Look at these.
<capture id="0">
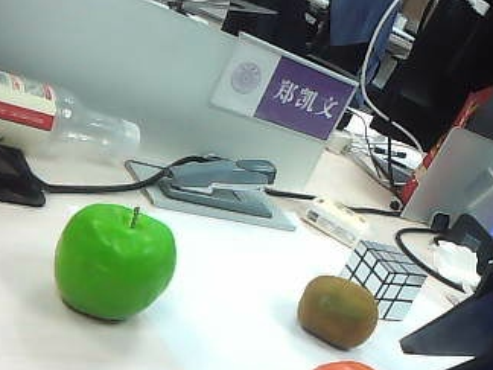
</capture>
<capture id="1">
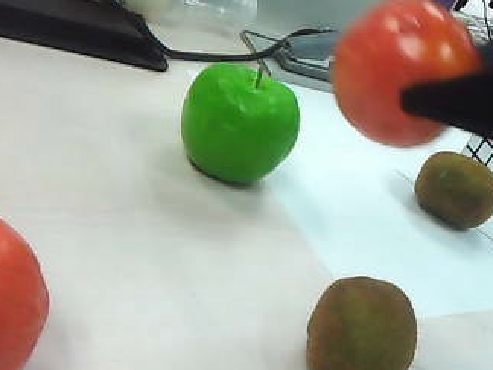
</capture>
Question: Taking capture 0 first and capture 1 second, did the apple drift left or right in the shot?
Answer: Right

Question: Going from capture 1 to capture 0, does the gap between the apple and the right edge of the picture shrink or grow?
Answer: Grow

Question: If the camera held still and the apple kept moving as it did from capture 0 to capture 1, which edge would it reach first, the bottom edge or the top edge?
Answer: The top edge

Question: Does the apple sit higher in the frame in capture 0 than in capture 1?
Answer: No

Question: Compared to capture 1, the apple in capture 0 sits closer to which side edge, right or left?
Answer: Left

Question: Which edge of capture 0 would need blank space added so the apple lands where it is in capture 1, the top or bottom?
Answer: Bottom

